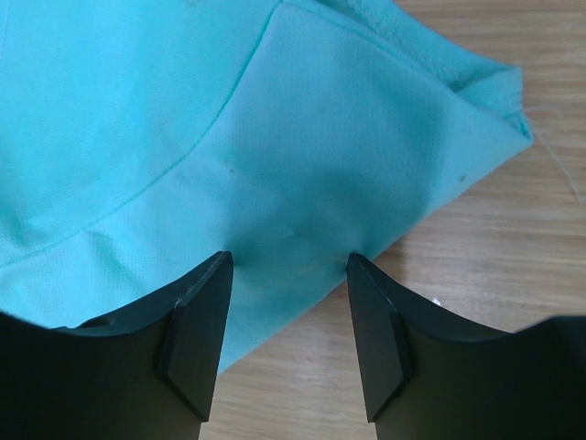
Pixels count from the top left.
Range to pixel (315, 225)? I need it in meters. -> 0.147 meters
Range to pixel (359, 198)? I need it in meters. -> 0.142 meters
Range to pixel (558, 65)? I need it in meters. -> 0.129 meters
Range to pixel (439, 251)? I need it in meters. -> 0.146 meters
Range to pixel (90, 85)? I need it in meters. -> 0.164 meters
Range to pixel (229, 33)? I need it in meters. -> 0.144 meters
